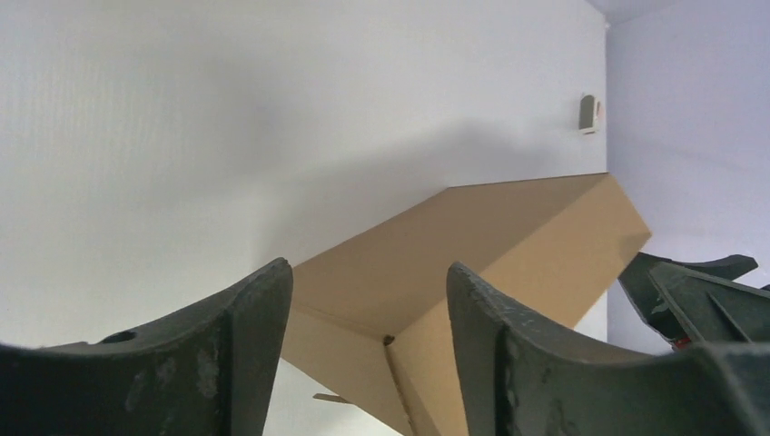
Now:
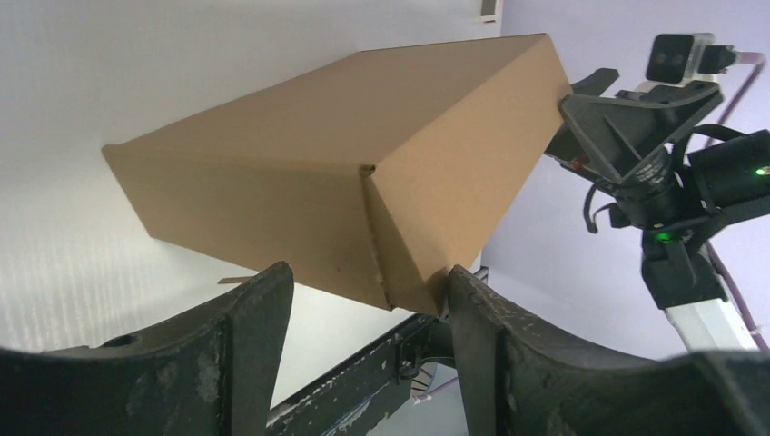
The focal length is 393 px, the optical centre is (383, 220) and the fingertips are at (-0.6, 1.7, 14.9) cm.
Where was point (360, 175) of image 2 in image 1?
[384, 343]
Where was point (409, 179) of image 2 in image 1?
[428, 346]
